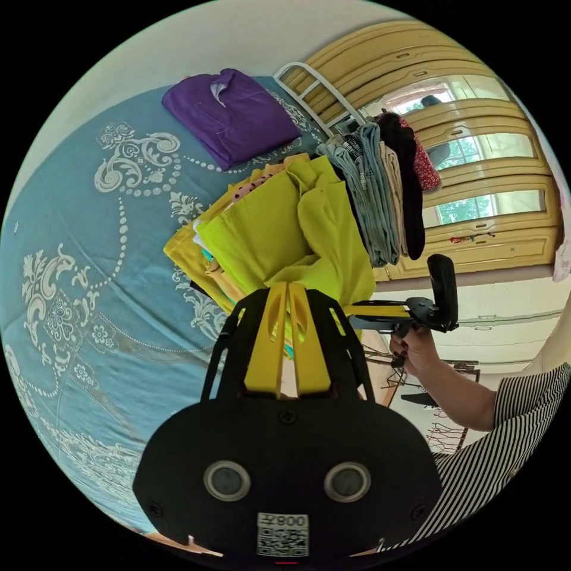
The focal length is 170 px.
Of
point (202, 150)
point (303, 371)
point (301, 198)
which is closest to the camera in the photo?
point (303, 371)

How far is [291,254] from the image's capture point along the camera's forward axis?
20.6 cm

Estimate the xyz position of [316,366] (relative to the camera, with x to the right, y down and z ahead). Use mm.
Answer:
(13, 33, 69)

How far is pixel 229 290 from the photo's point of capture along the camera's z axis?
21.3cm

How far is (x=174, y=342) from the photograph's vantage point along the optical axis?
11.74 inches

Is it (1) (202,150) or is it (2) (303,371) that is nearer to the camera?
(2) (303,371)

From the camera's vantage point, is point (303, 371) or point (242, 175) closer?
point (303, 371)

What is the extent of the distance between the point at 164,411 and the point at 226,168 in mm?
609

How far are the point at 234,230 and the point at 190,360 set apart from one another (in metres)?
0.310

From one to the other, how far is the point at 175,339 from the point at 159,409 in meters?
0.177

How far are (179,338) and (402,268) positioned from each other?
151.3 centimetres

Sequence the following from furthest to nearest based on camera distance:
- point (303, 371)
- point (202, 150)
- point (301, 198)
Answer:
point (202, 150) > point (301, 198) > point (303, 371)

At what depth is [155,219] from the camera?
27.8 centimetres

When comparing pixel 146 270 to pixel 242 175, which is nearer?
pixel 146 270

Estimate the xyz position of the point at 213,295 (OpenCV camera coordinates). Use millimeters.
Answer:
(-140, 8, 296)

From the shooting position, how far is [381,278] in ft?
4.646

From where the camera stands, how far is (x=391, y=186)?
291 mm

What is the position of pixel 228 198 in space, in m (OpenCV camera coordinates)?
(-0.123, -0.191, 0.302)

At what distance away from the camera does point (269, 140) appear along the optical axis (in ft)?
1.262

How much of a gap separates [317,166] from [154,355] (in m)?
0.489

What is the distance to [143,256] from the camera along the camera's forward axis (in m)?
0.266

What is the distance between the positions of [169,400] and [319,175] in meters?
0.548

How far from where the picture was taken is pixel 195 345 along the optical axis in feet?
1.065
